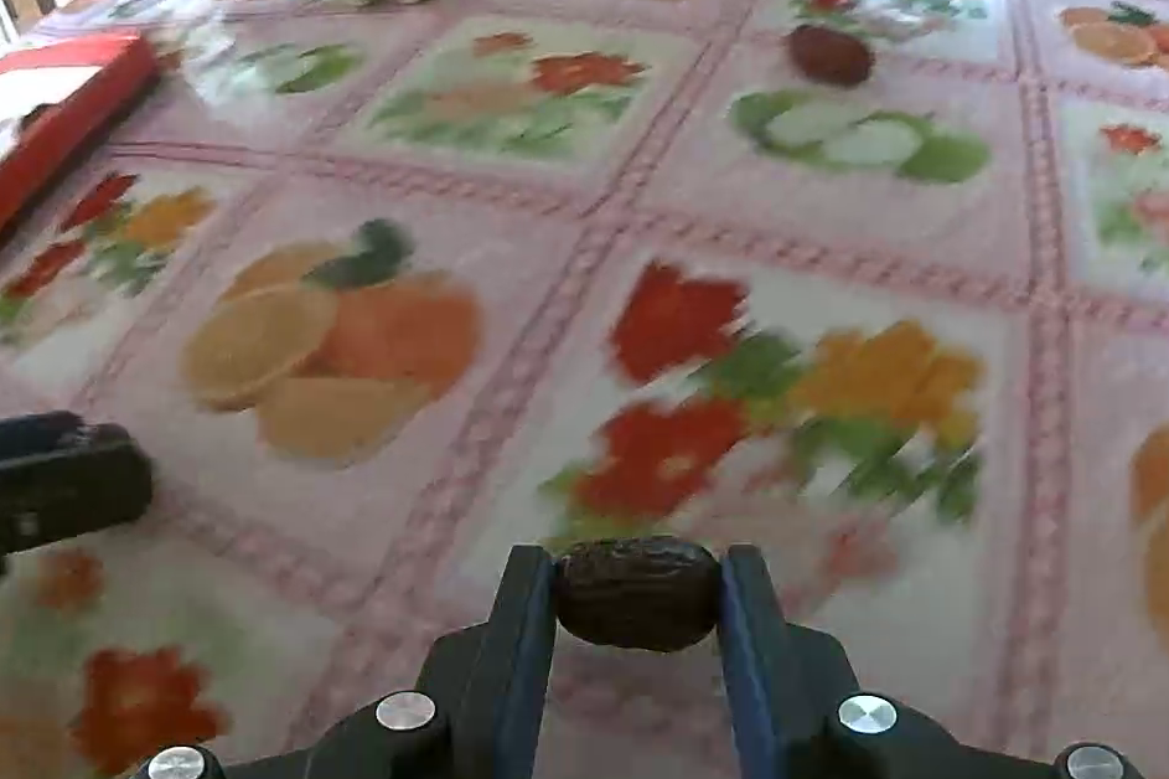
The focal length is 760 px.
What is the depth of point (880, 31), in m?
0.28
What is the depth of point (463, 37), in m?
0.29
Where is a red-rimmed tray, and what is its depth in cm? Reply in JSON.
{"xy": [63, 80], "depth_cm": 33.0}
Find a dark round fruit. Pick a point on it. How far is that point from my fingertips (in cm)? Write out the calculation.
Where the fingertips would meet: pixel (633, 583), depth ~ 12.9 cm
Dark round fruit: pixel (648, 594), depth ~ 11.2 cm
Forward = object depth - fingertip depth = 11.2 - 12.9 = -1.7 cm
Right of the fingertips ~ 0.2 cm
Down from the fingertips ~ -0.3 cm
Distance = sqrt(forward**2 + right**2 + down**2) = sqrt((-1.7)**2 + 0.2**2 + (-0.3)**2) = 1.7 cm
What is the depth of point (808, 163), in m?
0.22
